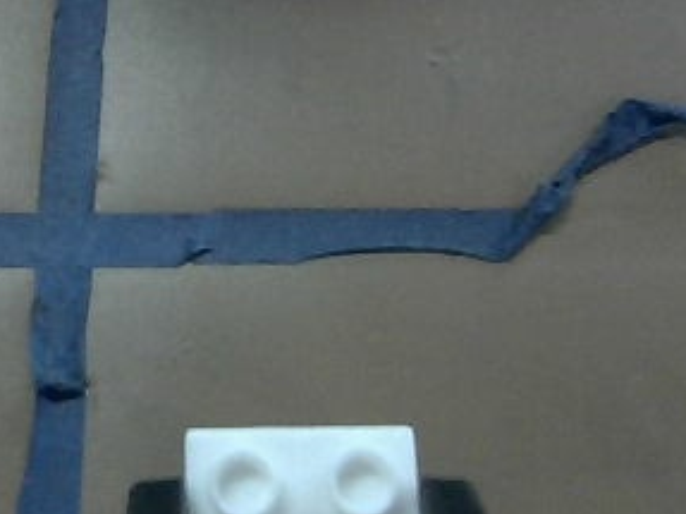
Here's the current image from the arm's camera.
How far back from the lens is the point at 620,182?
20.3 cm
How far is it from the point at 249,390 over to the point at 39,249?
4.4 cm
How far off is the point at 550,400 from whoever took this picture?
19.0 cm
